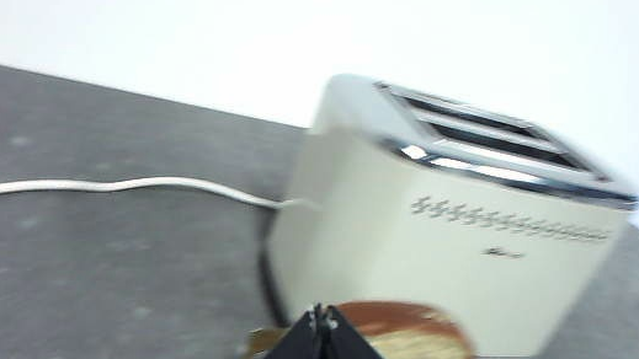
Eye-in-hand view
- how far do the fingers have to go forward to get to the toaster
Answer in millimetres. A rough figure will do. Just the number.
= 225
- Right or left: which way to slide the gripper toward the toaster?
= right
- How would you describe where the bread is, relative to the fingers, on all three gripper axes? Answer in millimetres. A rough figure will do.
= 39 to the right, 70 down, 93 forward
